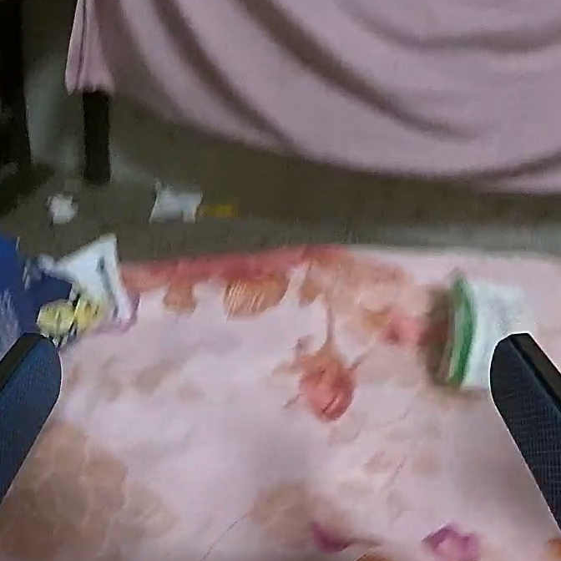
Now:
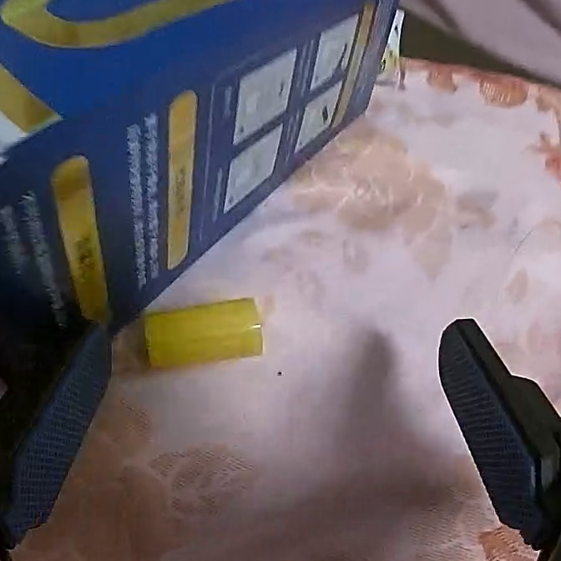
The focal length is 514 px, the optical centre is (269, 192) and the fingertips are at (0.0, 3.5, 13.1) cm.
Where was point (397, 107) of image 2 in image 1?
[99, 370]
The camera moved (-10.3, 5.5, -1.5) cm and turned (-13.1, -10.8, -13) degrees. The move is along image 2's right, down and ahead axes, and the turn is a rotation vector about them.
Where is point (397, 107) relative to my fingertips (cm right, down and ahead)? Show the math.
Same point in image 1: (99, 370)
Lens distortion: too large to triangulate
Depth ≈ 23.4 cm
Right of the camera ≈ 6.0 cm
Down from the camera ≈ -4.0 cm
Offset = (right, down, depth) - fingertips = (6.0, -4.0, 23.4) - (0.0, 3.5, 13.1) = (6.0, -7.5, 10.3) cm
Between the fingers? no
